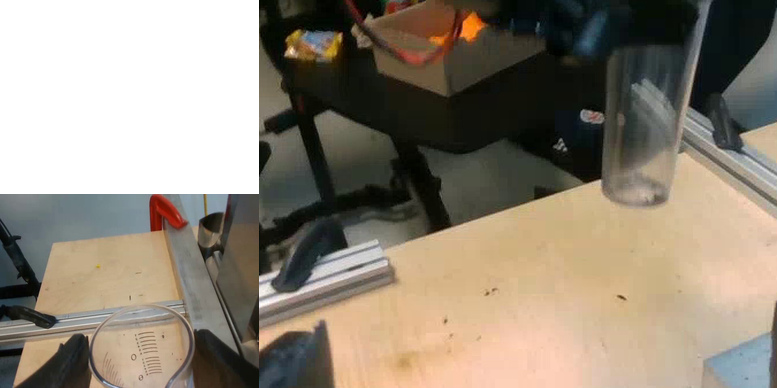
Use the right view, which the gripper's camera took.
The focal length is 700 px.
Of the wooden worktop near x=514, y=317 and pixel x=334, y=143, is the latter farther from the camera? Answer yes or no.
yes
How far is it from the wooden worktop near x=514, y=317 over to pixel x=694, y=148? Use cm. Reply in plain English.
The direct distance between the wooden worktop near x=514, y=317 and pixel x=694, y=148 works out to 27.8 cm.
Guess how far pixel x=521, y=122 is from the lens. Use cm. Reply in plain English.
Pixel x=521, y=122 sits 97.0 cm from the camera.
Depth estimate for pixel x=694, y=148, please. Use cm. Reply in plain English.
From the viewpoint of this photo, pixel x=694, y=148 is 70.4 cm away.
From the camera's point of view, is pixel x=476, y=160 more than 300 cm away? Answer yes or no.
no
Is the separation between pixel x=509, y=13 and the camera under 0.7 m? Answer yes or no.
yes
